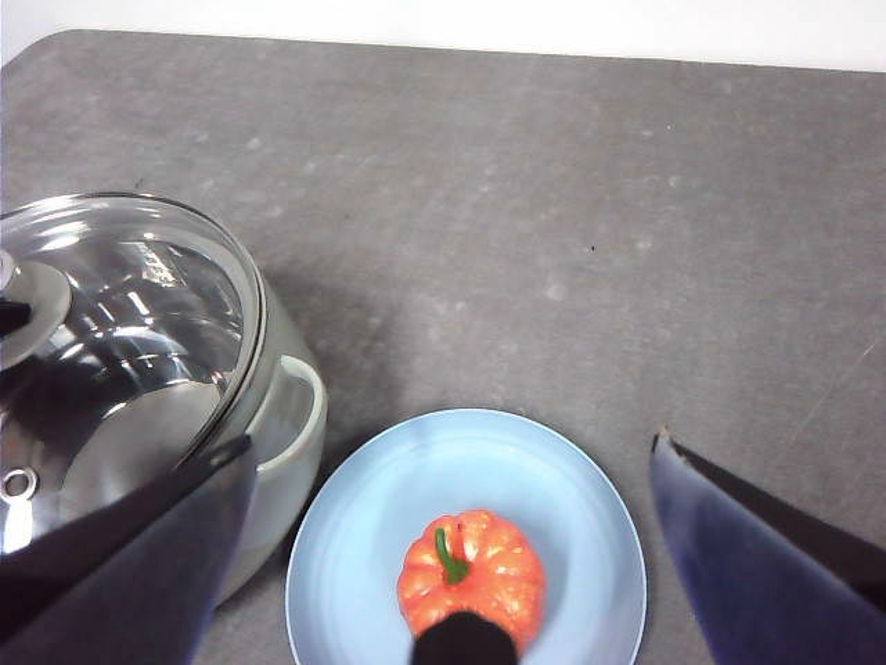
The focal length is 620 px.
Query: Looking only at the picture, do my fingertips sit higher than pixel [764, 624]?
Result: yes
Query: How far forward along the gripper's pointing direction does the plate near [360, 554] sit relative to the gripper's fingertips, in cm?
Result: 19.2 centimeters
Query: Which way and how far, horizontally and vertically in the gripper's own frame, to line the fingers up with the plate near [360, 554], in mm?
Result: 57 millimeters to the left, 194 millimeters down
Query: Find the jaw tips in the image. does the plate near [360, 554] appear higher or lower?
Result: lower
